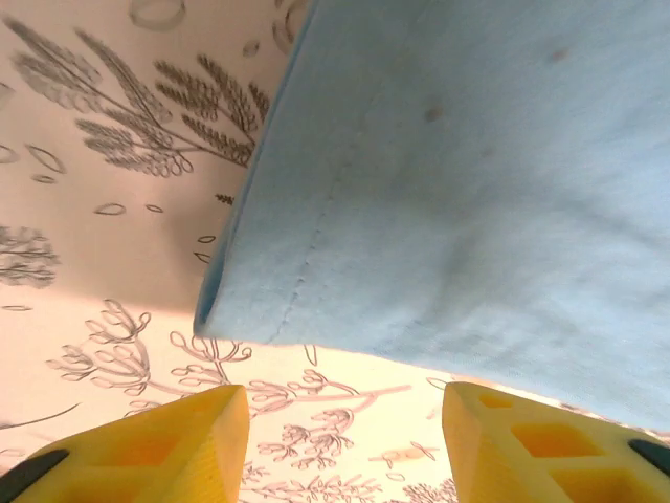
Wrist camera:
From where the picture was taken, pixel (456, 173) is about 88 millimeters away.
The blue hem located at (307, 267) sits 96 millimeters from the camera.
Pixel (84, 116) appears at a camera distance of 74 millimeters.
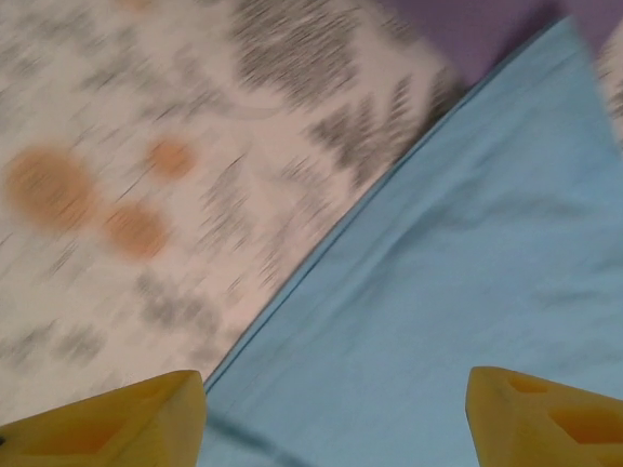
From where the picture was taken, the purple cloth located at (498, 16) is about 176 millimeters away.
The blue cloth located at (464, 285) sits 226 millimeters from the camera.
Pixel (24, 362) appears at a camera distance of 211 millimeters.
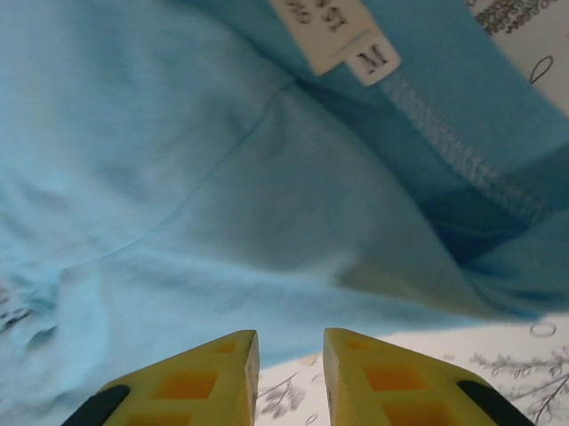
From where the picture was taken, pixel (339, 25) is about 83 millimeters away.
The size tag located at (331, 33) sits 84 millimeters from the camera.
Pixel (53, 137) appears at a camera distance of 123 millimeters.
